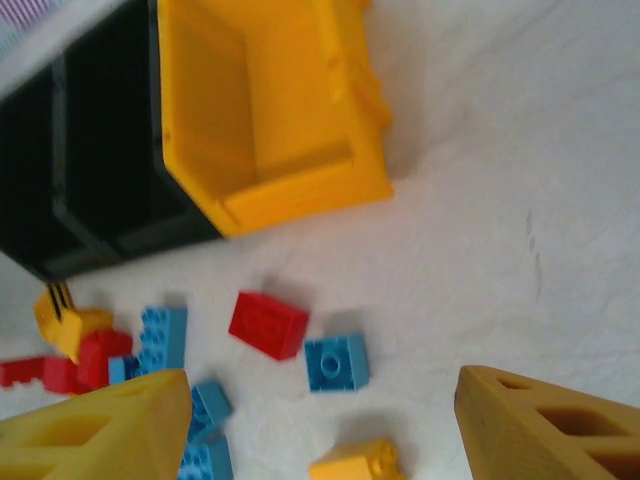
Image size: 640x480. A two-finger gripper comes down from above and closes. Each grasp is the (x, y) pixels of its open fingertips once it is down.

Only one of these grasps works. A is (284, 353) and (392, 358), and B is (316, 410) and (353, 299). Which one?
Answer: B

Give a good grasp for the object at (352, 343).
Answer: [[330, 314], [340, 408]]

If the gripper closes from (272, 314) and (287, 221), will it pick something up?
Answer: No

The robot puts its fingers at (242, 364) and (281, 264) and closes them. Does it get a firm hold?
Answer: Yes

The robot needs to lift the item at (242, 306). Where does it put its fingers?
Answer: [[264, 359], [285, 285]]

